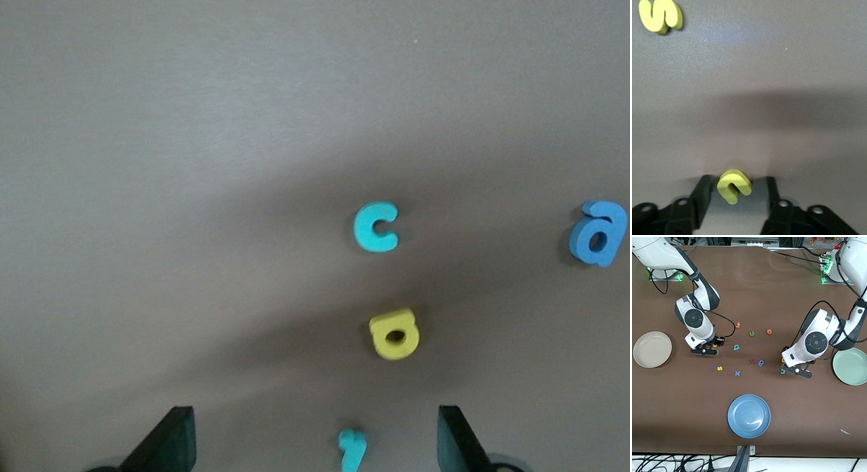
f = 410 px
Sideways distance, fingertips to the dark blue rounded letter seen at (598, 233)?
right 14.6 cm
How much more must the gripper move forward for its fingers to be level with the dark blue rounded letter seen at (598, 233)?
~5.9 cm
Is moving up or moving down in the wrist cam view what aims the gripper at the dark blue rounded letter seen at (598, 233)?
up
